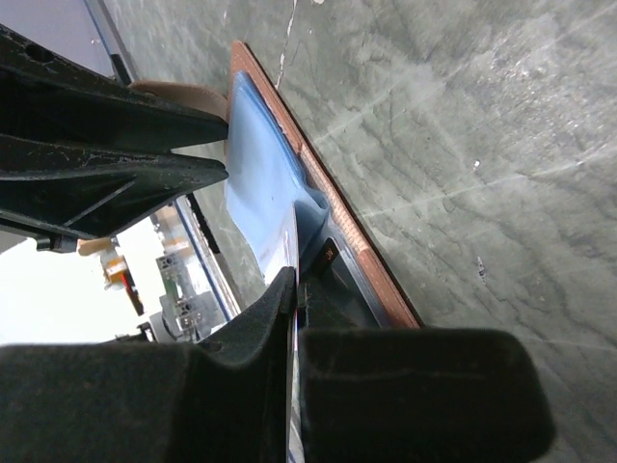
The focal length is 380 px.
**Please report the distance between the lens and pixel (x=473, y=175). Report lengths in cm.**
8.0 cm

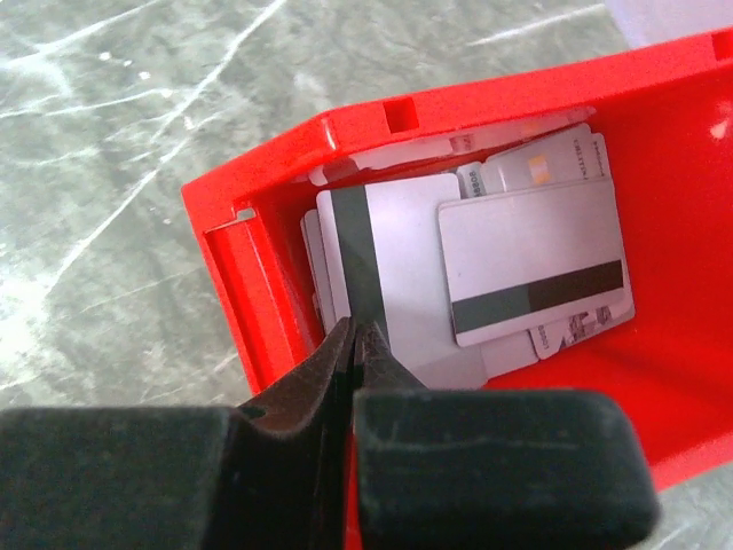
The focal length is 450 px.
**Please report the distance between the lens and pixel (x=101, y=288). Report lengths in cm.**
15.9 cm

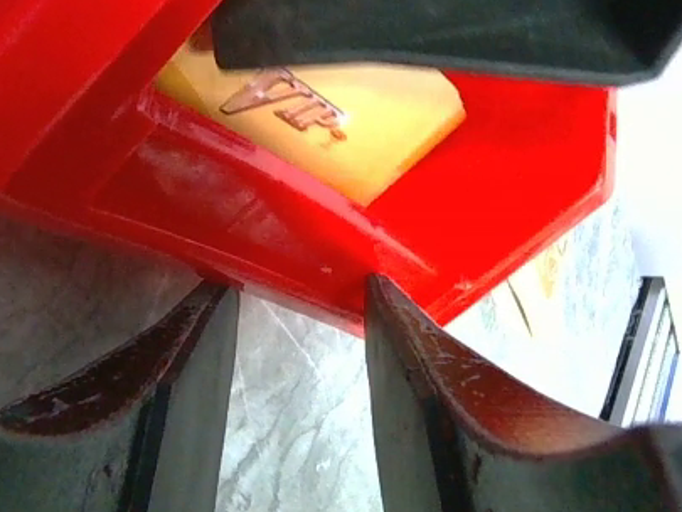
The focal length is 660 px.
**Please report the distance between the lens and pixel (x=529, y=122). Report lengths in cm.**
16.8 cm

